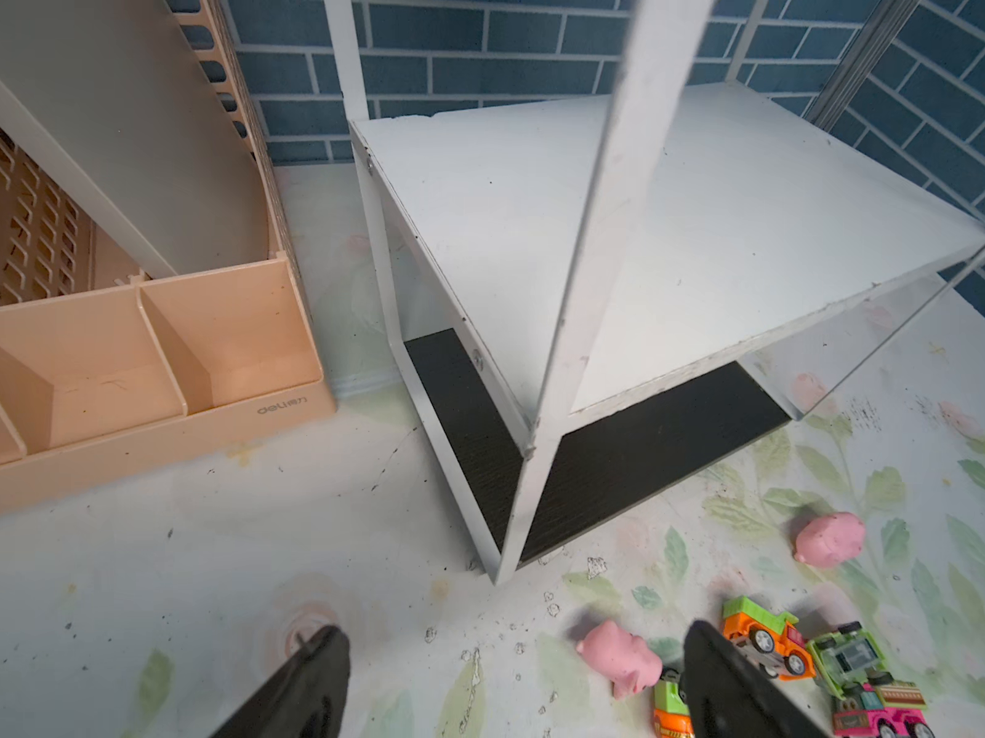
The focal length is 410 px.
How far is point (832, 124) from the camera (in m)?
0.68
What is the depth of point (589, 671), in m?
0.26
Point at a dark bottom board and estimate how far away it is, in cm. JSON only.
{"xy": [623, 457], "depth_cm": 32.5}
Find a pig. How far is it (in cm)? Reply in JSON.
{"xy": [611, 649], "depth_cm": 24.6}
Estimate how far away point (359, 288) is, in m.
0.38
